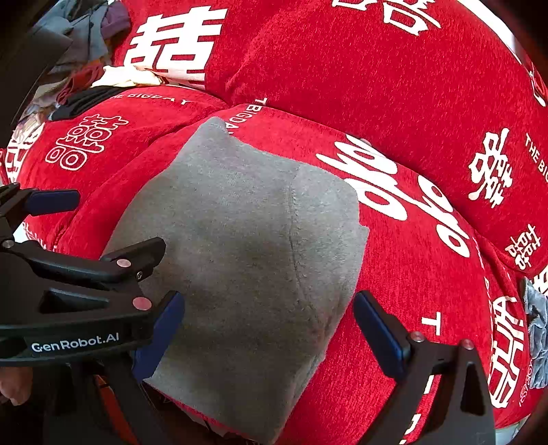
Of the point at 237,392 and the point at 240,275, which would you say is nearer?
the point at 237,392

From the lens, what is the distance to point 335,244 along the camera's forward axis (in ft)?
0.532

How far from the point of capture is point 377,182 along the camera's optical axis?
1.034ft

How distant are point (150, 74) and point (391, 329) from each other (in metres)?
0.734

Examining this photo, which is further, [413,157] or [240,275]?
[413,157]

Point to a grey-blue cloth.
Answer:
(536, 328)

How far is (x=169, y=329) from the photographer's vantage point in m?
0.083

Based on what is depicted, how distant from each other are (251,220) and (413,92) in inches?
15.53

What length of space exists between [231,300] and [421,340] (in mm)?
113

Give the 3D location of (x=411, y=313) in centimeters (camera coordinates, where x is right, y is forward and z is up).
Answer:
(16.0, 18.3, -9.0)

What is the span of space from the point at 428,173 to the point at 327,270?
0.403 metres

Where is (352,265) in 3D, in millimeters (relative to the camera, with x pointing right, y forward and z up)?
(69, 161, -26)

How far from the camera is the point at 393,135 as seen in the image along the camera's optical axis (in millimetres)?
338

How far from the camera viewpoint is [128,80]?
15.41 inches

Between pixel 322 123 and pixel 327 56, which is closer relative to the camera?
pixel 327 56

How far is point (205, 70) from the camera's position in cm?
39.0

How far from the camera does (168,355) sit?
105mm

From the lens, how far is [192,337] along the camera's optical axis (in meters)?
0.115
